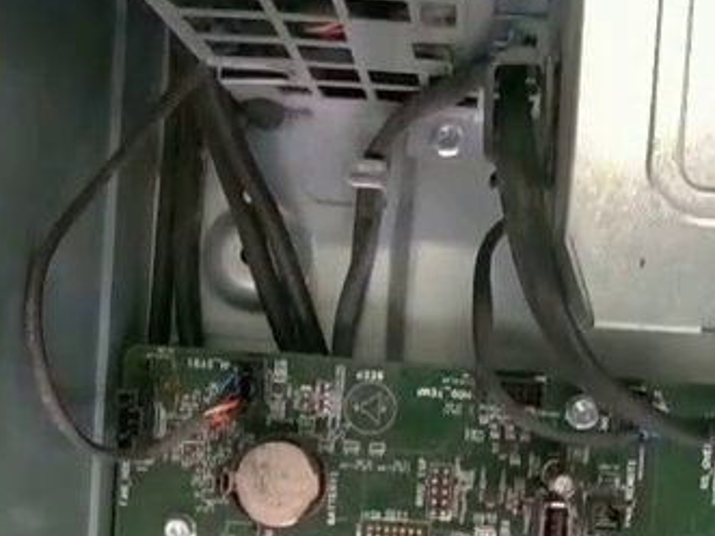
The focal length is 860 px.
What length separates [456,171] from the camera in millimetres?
220

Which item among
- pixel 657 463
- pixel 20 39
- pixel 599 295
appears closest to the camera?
pixel 599 295

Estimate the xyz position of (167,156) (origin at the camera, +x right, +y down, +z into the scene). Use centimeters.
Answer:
(-4.7, -2.7, 22.7)

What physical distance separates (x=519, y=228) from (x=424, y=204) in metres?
0.088

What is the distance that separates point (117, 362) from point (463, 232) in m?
0.090

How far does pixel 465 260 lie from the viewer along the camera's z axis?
218mm

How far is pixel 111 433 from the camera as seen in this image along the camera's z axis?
20.5 cm

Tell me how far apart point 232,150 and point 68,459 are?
0.269 ft

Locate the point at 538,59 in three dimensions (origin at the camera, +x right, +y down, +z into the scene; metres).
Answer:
(0.030, -0.034, 0.145)

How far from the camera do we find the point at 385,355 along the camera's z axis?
218 millimetres

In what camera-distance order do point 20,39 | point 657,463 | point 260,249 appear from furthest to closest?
point 260,249, point 657,463, point 20,39

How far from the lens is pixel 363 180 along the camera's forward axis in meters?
0.218

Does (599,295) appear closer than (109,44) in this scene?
Yes

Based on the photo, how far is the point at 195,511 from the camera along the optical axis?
0.676ft

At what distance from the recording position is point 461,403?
201 mm

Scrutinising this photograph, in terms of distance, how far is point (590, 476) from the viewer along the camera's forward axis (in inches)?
7.70

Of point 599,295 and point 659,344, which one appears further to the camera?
point 659,344

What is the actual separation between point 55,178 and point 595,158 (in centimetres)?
11.1

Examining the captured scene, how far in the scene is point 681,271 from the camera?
0.389ft

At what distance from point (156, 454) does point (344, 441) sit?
1.79 inches

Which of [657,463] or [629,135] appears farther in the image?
[657,463]

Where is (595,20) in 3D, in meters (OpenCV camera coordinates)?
(0.034, -0.035, 0.123)
